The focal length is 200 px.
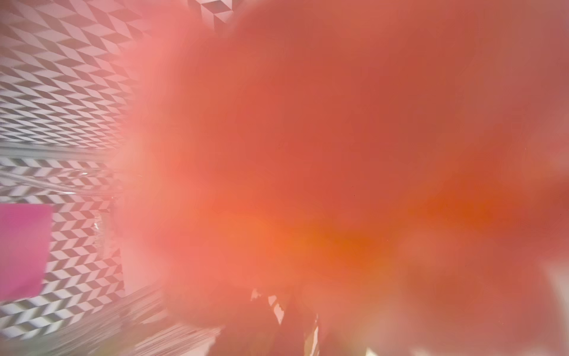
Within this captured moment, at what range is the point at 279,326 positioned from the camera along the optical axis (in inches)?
4.73

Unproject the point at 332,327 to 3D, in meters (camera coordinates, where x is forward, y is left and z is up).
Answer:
(0.068, -0.015, -0.046)

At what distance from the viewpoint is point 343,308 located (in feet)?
0.65

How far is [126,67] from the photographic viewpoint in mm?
318

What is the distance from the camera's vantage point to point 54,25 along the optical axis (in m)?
0.24

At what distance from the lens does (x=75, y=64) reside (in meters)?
0.28

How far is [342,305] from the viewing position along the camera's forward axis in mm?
200

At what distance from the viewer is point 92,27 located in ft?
0.88

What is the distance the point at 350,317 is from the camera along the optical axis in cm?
19.5

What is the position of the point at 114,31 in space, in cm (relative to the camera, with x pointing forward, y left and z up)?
(28.2, 24.8, 19.7)

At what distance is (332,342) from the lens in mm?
64
